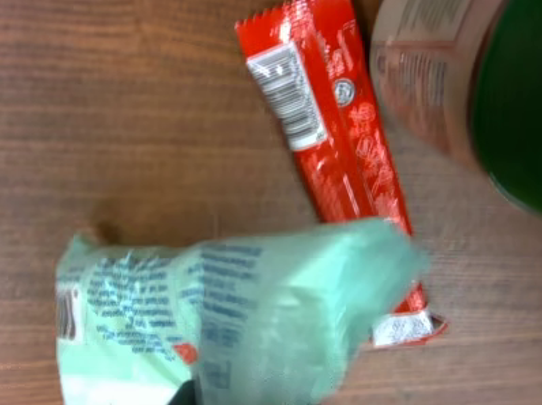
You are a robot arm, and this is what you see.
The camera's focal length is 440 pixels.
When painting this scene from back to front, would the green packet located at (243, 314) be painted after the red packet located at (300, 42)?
yes
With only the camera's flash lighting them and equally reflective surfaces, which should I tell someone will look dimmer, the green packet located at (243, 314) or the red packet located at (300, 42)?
the red packet
